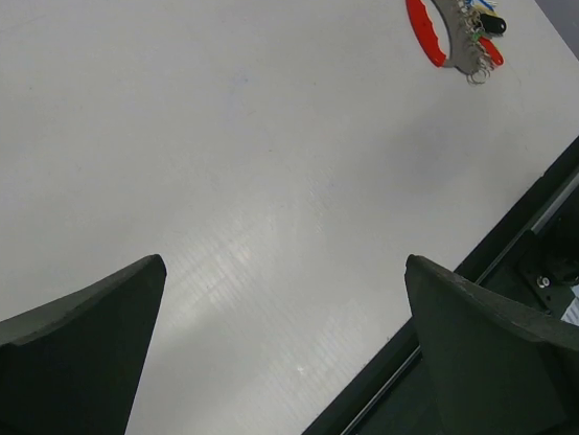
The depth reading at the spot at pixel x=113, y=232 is 13.7 inches.
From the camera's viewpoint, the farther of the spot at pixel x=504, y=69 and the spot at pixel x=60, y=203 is the spot at pixel x=504, y=69.
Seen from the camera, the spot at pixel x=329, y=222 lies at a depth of 16.5 inches.
